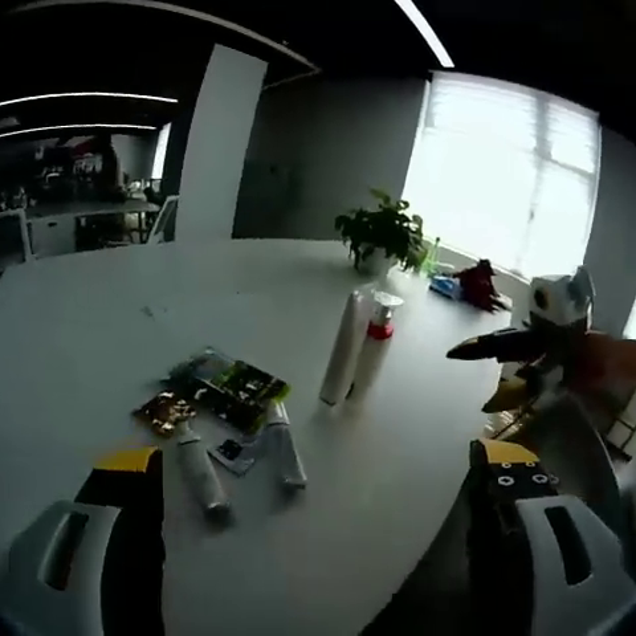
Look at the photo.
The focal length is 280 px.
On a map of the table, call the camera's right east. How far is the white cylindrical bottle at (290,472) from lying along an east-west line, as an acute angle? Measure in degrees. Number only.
73
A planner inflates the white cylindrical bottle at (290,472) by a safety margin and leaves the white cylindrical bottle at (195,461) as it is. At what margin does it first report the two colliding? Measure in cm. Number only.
5.9
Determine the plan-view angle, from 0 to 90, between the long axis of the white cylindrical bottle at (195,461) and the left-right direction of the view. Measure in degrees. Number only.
52
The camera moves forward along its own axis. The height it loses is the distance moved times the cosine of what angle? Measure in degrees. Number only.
66
